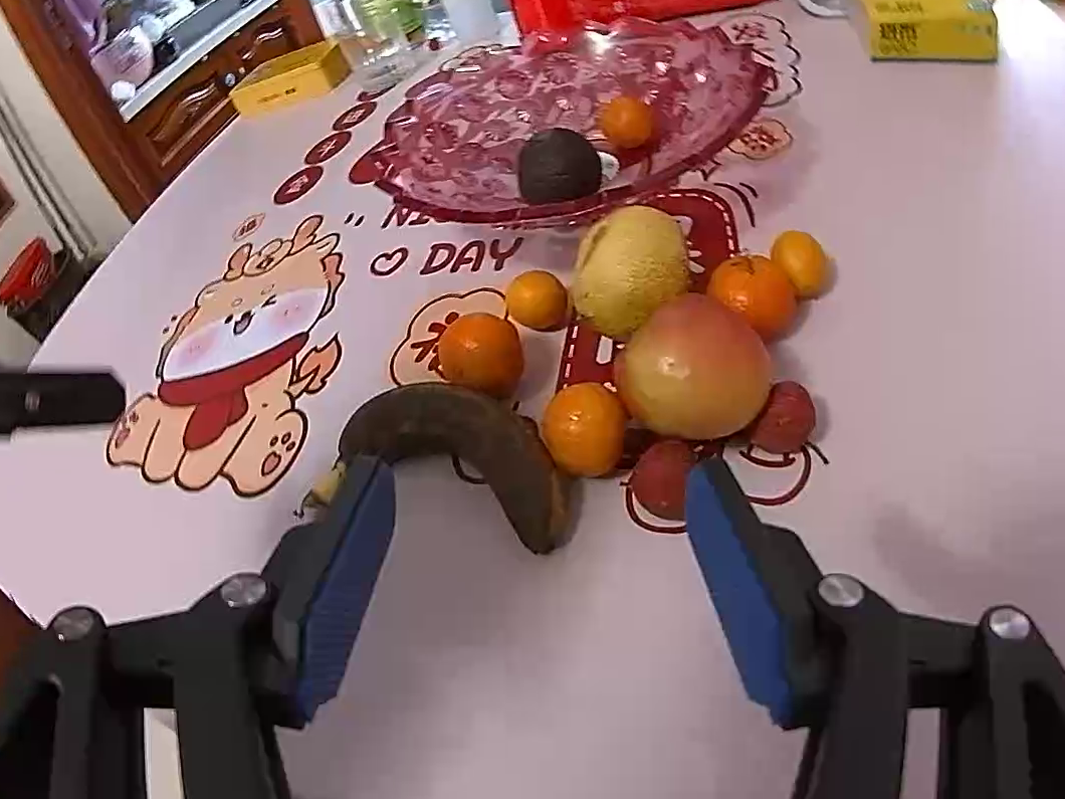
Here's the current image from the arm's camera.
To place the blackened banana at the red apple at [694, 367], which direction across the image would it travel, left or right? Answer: Right
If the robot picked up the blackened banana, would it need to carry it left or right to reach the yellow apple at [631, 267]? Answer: Right
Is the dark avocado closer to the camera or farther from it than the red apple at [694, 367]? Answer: Farther
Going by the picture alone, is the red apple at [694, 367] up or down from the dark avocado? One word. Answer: Down
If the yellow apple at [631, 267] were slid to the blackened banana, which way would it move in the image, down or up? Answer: Down
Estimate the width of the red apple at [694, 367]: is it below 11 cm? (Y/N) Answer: Y
